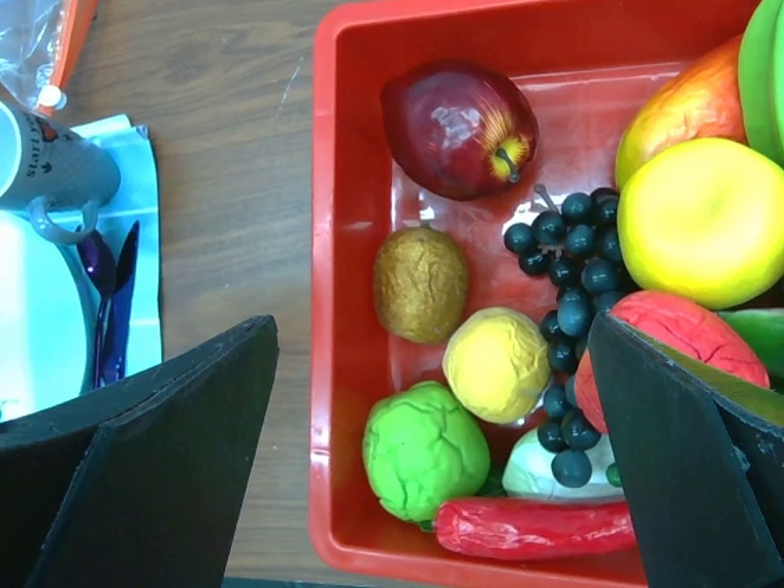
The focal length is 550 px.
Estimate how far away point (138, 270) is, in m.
0.402
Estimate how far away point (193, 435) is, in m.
0.099
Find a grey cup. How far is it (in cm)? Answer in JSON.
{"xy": [36, 171], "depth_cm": 33.6}
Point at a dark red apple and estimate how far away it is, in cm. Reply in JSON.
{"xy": [460, 129], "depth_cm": 26.8}
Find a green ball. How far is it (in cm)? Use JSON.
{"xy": [426, 449], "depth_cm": 27.4}
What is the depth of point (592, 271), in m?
0.270
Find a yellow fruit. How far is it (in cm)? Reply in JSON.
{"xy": [711, 220], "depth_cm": 21.7}
